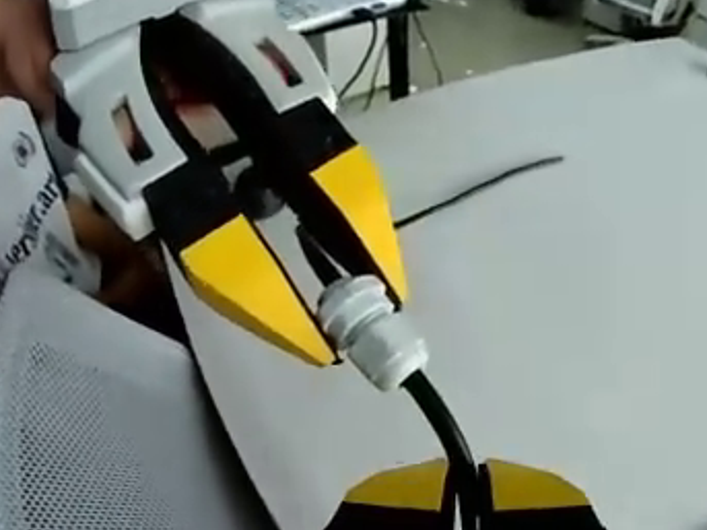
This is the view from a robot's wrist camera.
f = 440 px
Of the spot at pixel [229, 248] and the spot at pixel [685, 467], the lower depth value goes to the spot at pixel [229, 248].
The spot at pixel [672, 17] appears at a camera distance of 1.90 meters.
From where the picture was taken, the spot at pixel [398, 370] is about 0.11 meters away.
